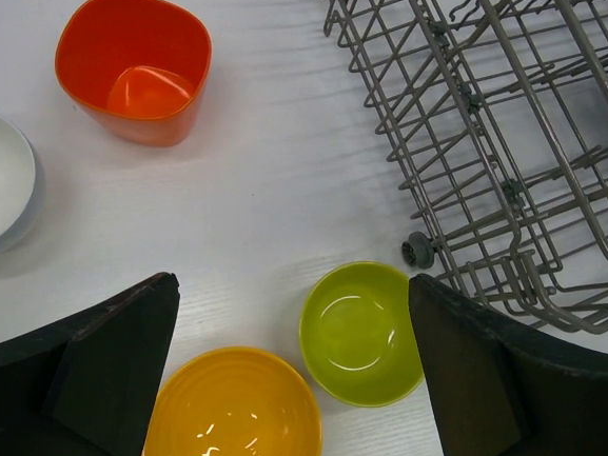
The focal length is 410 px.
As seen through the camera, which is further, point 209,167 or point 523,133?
point 523,133

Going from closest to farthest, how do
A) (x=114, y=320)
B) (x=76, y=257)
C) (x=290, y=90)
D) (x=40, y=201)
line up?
(x=114, y=320) < (x=40, y=201) < (x=76, y=257) < (x=290, y=90)

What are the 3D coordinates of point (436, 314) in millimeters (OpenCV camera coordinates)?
(39, 25, 119)

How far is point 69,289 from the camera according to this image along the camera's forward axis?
334mm

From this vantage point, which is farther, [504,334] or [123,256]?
[123,256]

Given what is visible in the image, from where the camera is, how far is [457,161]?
417 millimetres

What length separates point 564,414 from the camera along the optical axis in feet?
0.196

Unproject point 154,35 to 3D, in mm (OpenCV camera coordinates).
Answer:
(-130, -167, 361)

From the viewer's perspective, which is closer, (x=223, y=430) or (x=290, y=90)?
(x=223, y=430)

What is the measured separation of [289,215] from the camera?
1.255ft

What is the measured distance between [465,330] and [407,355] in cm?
26.8

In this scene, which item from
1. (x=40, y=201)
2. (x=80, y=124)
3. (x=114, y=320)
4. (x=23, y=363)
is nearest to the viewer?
(x=23, y=363)

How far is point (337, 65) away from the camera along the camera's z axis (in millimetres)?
432

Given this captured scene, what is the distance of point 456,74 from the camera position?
0.425 m

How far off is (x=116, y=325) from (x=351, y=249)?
296mm

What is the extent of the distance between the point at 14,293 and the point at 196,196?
0.162 meters

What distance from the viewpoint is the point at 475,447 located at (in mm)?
92

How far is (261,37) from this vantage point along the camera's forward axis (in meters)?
0.426

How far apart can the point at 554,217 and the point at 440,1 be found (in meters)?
0.277

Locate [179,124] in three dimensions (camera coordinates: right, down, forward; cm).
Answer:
(-10.1, -8.4, 33.7)

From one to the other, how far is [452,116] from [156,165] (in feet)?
0.986

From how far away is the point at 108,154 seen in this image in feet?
1.206

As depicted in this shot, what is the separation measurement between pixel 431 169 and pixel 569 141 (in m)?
0.172
